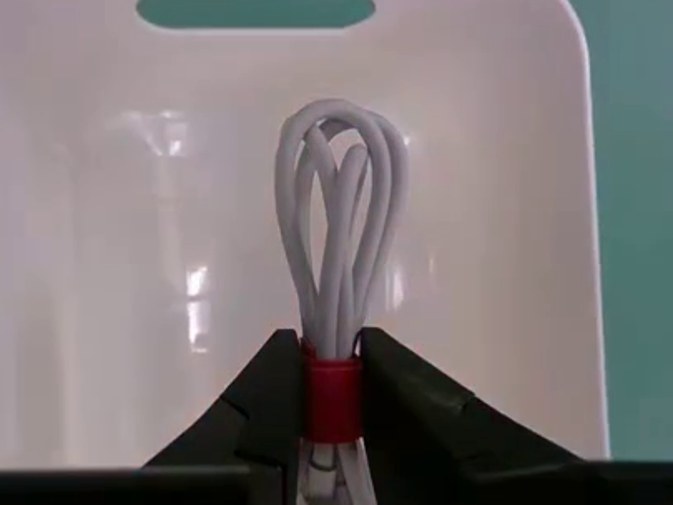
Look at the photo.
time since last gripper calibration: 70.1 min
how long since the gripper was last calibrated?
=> It was last calibrated 70.1 min ago.
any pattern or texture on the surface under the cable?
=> No pattern, it's plain and smooth with a few bright light reflections.
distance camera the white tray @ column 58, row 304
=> About 16.6 cm.
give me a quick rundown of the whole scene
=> A bundled white cable with a red band around it sits between two black gripper jaws at the bottom of the view. Behind it is a shiny white tray or board with a handle cutout, lying on a teal-green surface.
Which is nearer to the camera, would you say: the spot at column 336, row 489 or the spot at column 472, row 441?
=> The spot at column 472, row 441.
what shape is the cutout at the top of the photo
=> A long slot with rounded ends
